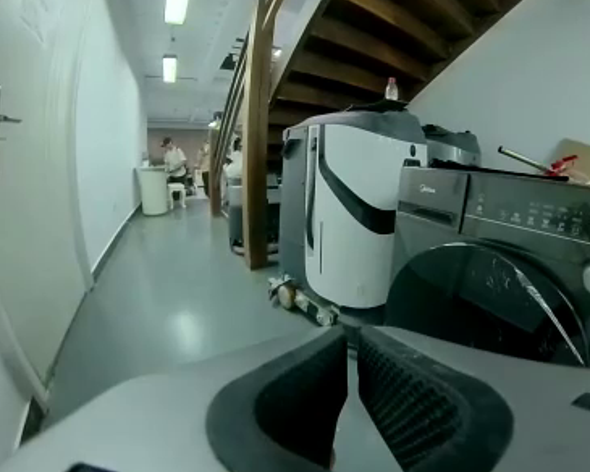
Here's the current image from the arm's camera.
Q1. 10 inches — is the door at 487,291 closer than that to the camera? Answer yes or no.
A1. No.

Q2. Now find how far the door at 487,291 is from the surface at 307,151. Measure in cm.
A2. Looks like 96.0 centimetres.

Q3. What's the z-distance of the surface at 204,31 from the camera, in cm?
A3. It's roughly 281.3 centimetres from the lens.

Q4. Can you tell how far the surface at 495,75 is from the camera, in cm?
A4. I'd estimate 127.0 centimetres.

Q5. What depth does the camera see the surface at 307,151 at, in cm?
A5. Depth: 112.3 centimetres.

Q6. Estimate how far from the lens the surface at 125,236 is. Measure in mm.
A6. Somewhere near 3020 millimetres.

